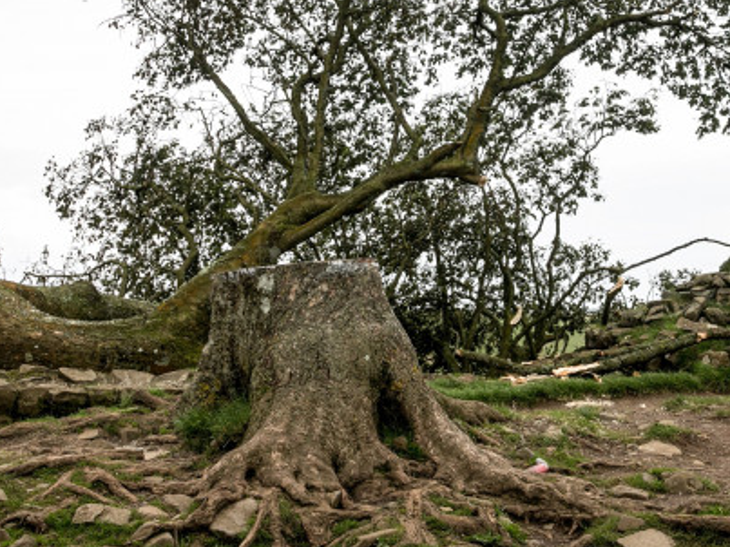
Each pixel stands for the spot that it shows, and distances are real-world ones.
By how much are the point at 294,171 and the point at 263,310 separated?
10.8 m

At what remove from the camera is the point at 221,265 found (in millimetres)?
13926

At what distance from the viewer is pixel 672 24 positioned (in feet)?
52.1

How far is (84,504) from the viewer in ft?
18.2

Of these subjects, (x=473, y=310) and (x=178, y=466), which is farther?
(x=473, y=310)

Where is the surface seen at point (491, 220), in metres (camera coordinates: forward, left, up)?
(19.52, -3.23, 1.37)

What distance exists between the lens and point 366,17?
17285mm

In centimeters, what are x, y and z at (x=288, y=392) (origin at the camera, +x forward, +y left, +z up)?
(623, 59, -92)

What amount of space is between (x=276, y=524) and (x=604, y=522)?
2.18 m

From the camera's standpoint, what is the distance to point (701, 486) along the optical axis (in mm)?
6161

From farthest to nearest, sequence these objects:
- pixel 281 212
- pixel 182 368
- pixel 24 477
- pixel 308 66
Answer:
pixel 308 66 > pixel 281 212 > pixel 182 368 > pixel 24 477

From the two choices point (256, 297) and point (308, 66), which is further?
point (308, 66)

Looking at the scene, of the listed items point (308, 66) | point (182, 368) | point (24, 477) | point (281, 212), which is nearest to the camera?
point (24, 477)

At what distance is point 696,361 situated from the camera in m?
12.3

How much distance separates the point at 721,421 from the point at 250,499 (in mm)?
6472

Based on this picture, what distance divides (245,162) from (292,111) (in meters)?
2.85

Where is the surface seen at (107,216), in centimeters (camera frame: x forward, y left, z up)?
(1944, 630, 144)

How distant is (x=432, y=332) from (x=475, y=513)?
44.3 ft

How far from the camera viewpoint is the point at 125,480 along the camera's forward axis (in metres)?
6.00

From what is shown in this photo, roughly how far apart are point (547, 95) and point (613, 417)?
11.1 metres

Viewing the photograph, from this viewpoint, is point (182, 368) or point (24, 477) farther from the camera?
point (182, 368)

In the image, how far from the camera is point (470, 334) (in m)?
19.2

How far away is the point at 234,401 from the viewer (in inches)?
275
